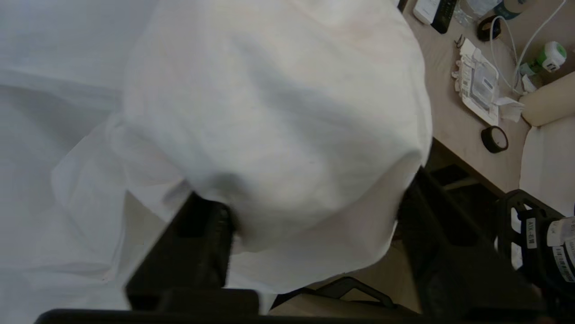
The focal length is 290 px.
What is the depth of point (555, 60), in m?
0.69
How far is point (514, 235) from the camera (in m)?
0.36
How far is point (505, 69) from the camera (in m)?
0.71
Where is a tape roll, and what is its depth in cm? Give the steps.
Location: (494, 139)
Opposite edges: (490, 126), (499, 152)
Apparent size = √((499 - 490)² + (152 - 126)²) = 28 px
True size ≈ 5.4 cm
Distance = focal length × true size / apparent size = 290 × 5.4 / 28 = 55.9 cm
